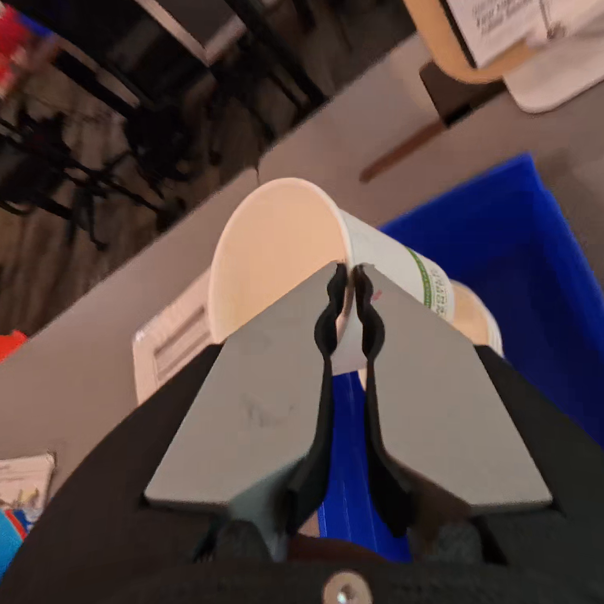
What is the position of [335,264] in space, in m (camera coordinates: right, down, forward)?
(0.011, -0.011, 0.126)

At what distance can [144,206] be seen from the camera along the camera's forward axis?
2667 mm

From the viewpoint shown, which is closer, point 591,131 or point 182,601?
point 182,601

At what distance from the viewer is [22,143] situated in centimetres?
233.5

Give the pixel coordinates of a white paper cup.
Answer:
(284, 253)

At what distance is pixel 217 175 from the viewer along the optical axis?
2.26 m

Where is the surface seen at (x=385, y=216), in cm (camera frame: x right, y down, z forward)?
(10.0, -9.8, 47.3)

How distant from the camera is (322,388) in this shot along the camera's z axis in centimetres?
8.4

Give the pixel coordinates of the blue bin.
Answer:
(556,292)

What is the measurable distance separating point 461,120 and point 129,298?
2.027ft

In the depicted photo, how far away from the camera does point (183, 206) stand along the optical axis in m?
2.38

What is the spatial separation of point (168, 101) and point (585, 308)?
2.11 metres

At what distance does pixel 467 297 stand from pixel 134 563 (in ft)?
0.72

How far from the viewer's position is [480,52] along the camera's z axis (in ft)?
0.99

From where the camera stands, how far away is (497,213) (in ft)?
1.05

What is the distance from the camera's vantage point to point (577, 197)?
341 millimetres

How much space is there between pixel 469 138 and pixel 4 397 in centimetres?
105.1

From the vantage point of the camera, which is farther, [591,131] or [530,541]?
[591,131]
